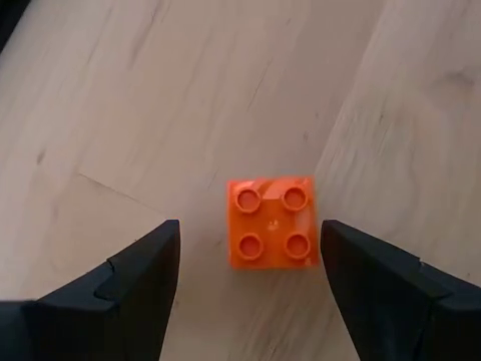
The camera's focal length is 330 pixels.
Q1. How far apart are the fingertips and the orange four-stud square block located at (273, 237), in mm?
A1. 9 millimeters

